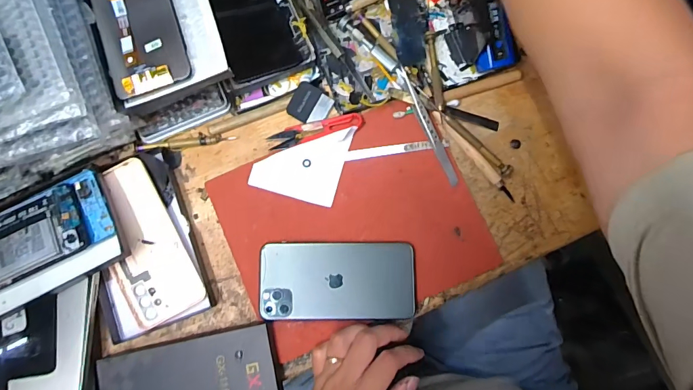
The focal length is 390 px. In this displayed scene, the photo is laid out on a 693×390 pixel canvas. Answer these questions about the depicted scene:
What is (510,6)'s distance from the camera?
0.942ft

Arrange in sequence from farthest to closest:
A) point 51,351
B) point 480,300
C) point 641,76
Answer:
point 480,300 → point 51,351 → point 641,76

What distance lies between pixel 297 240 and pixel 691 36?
1.079 feet

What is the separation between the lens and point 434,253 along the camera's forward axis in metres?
0.393

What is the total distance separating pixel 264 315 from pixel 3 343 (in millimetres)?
239

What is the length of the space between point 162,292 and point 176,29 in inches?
9.89

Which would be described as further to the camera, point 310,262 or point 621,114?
point 310,262

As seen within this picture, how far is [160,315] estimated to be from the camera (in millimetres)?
380

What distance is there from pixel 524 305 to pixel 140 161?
473 millimetres

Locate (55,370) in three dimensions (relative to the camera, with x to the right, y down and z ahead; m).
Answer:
(-0.264, 0.159, 0.351)

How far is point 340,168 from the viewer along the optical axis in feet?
1.328

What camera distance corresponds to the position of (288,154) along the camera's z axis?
404 millimetres

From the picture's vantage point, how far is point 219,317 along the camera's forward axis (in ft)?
1.263

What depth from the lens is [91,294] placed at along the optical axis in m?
0.364

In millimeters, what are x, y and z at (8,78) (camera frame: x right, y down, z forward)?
(-233, -80, 266)

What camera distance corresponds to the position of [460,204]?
1.310 feet

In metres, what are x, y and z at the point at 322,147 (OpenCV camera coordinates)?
(-0.025, -0.049, 0.404)

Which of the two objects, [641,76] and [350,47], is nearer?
[641,76]

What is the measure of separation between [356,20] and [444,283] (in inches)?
11.66

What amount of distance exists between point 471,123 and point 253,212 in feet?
0.819

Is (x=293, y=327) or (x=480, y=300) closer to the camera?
(x=293, y=327)

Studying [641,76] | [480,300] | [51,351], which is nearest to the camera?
[641,76]

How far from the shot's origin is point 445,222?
39.7cm
